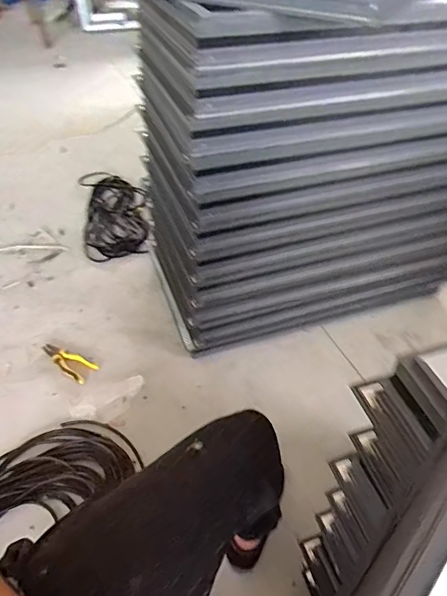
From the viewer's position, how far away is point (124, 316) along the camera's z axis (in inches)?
54.53

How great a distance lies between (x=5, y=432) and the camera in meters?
1.09

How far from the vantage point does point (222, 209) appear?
97.2 centimetres

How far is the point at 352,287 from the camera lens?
1.35m

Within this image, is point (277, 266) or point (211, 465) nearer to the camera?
point (211, 465)

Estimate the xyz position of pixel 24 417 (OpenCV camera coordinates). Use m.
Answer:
(-0.498, 0.298, 1.118)

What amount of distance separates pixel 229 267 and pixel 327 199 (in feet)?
0.95

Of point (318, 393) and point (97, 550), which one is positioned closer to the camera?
point (97, 550)

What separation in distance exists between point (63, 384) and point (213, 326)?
0.43m

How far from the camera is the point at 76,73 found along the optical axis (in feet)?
7.91

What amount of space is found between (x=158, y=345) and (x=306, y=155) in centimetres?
64.6

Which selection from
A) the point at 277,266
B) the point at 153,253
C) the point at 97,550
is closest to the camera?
the point at 97,550

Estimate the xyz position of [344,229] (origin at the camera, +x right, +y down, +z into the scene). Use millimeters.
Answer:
(323, -182, 1189)

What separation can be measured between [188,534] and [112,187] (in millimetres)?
1552

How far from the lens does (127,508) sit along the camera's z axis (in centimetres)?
50.9

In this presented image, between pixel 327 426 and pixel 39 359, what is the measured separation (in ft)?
2.77

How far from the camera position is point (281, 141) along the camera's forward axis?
92.3cm

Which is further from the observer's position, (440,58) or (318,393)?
(318,393)

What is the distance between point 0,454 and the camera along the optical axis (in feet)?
3.46

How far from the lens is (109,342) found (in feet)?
4.32

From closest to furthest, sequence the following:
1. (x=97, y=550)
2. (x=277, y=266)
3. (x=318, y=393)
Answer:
(x=97, y=550), (x=277, y=266), (x=318, y=393)

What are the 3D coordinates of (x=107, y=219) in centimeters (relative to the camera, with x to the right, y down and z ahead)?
(-45.1, -30.6, 173.2)

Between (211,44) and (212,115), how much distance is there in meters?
0.12
